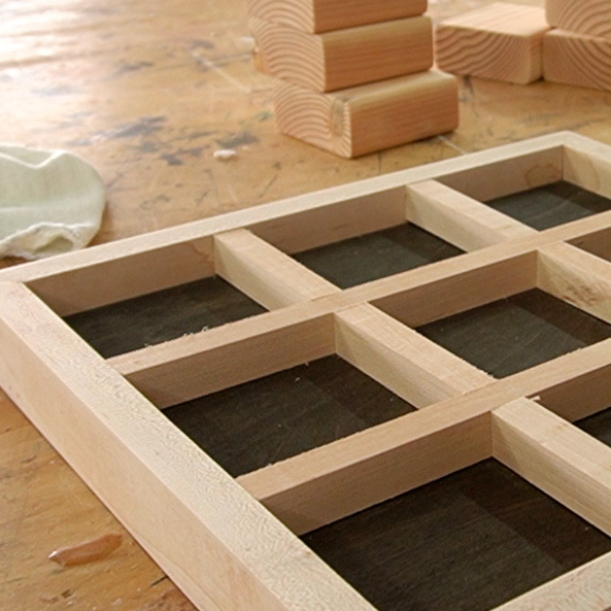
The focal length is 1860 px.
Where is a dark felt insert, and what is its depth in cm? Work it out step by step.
Position in the image: (456, 548)
Opposite edges: (331, 566), (610, 538)
Span in the image = √((610 − 331)² + (566 − 538)²) = 280 px
Real span ≈ 11.3 cm
Depth = focal length × real span / span in the image = 1860 × 11.3 / 280 = 75.1 cm
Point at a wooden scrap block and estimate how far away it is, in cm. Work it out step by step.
Position in the image: (369, 112)
Opposite edges: (277, 122), (456, 105)
Span in the image = √((456 − 277)² + (122 − 105)²) = 180 px
Real span ≈ 11.4 cm
Depth = focal length × real span / span in the image = 1860 × 11.4 / 180 = 117.8 cm
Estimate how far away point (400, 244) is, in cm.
98.9
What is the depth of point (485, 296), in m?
0.92
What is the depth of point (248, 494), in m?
0.73
